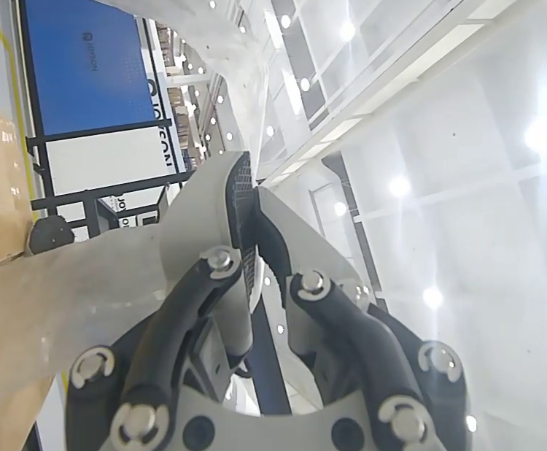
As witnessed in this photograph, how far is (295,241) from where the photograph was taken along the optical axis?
0.358 feet

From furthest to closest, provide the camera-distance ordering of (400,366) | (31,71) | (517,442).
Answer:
(517,442), (31,71), (400,366)

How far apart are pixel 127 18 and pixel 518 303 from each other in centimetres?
560.1

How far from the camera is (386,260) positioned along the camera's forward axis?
18.401 ft

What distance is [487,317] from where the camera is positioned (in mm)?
4745

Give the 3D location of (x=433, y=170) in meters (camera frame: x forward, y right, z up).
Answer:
(5.040, 2.354, 0.802)

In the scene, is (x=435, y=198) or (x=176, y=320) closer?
(x=176, y=320)

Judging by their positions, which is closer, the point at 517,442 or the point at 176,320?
the point at 176,320

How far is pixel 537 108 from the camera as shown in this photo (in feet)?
13.860

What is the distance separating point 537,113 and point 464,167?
1.090 meters

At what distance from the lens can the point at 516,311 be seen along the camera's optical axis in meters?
4.516

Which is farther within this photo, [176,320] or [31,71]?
[31,71]

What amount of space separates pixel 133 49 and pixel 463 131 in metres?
4.354

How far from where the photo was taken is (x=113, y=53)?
117.59 inches

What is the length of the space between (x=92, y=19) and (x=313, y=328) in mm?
3843

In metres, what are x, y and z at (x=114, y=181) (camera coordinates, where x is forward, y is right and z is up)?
(2.879, -1.322, 0.365)

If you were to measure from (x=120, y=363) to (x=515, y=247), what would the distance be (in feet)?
17.734

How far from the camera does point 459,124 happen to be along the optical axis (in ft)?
15.754

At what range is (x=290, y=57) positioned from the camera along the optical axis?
539.9 centimetres

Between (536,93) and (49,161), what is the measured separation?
218.22 inches

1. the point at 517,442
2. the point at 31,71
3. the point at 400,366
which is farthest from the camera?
the point at 517,442

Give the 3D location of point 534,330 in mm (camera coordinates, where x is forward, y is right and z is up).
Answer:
(4377, 3282, -1329)

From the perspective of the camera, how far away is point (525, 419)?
4.482 metres
